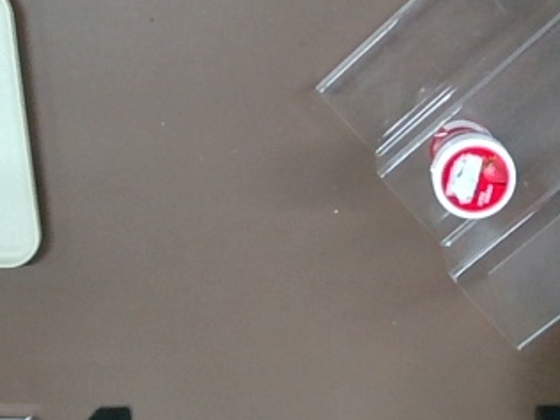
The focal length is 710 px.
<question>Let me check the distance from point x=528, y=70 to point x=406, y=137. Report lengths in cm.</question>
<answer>11.8</answer>
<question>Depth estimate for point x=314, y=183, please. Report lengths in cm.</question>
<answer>62.7</answer>
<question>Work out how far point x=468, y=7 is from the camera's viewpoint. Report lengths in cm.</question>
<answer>55.5</answer>
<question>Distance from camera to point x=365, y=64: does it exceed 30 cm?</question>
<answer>yes</answer>
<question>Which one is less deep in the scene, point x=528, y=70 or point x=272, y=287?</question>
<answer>point x=528, y=70</answer>
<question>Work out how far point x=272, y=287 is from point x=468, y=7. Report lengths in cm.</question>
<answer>30.7</answer>
